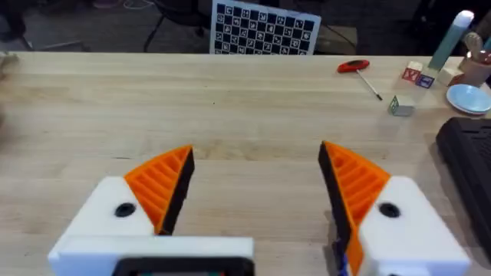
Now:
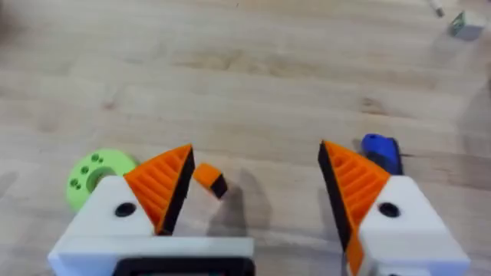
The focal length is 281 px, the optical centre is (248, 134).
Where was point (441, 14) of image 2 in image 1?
[381, 99]
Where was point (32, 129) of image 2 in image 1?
[22, 230]
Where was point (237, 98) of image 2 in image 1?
[218, 182]
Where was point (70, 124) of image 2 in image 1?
[61, 221]
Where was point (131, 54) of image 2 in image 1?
[121, 152]
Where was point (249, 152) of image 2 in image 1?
[233, 231]
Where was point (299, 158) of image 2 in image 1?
[279, 232]
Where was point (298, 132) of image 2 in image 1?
[276, 207]
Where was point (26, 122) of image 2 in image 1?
[16, 223]
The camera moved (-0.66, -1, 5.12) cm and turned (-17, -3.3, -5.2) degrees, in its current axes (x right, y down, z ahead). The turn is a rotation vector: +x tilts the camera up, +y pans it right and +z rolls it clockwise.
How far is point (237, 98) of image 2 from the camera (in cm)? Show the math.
Same point in image 1: (218, 182)
Lens distortion: small
Without the rotation = (218, 182) rotated by (17, 3.3, 5.2) degrees = (234, 96)
Disparity in x = 234 - 237 = -3 px, too small to triangulate
Depth ≈ 41.5 cm
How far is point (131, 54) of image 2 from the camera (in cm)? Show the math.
Same point in image 1: (121, 152)
Lens distortion: small
Without the rotation = (121, 152) rotated by (17, 3.3, 5.2) degrees = (139, 57)
Disparity in x = 139 - 131 = 8 px, too small to triangulate
Depth ≈ 44.9 cm
